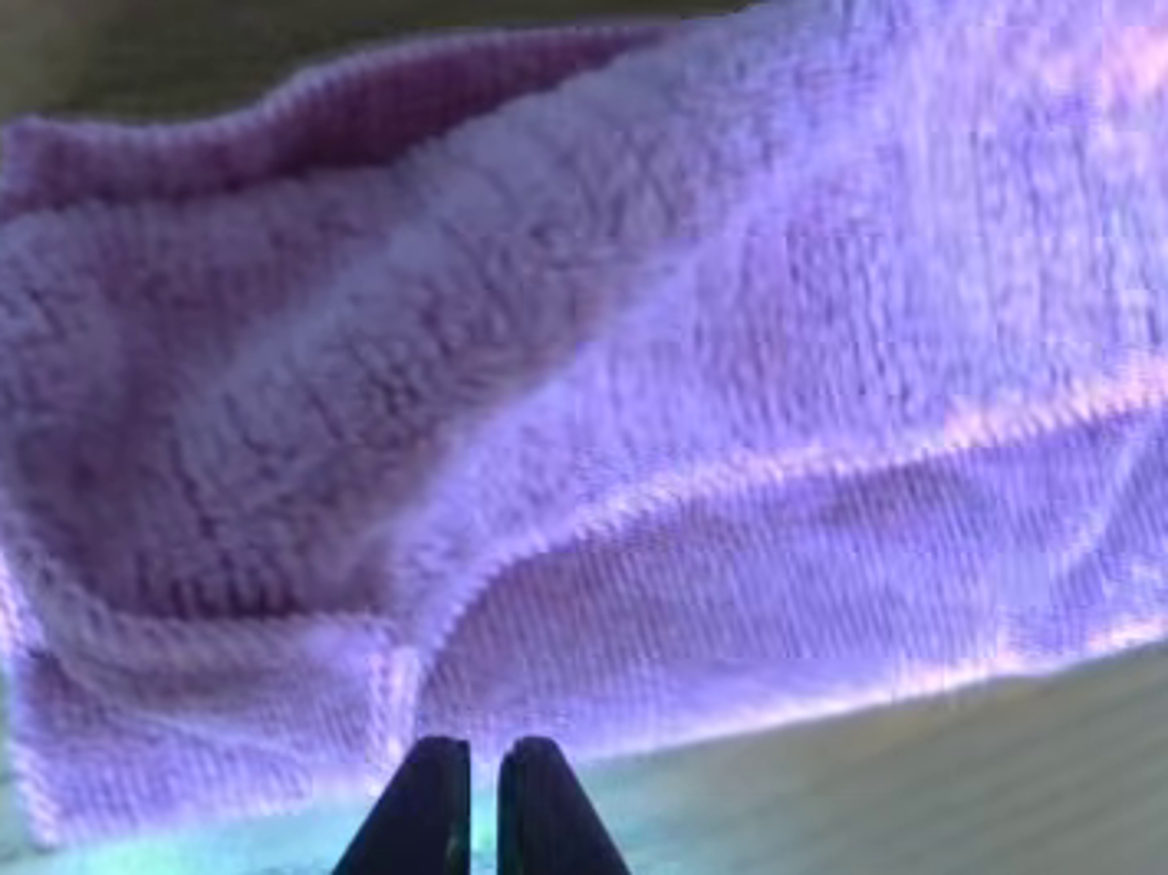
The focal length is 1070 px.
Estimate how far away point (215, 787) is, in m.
0.138
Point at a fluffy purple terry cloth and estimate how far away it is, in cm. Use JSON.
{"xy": [860, 343], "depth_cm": 15.0}
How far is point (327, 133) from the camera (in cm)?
13.9
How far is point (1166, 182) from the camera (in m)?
0.156
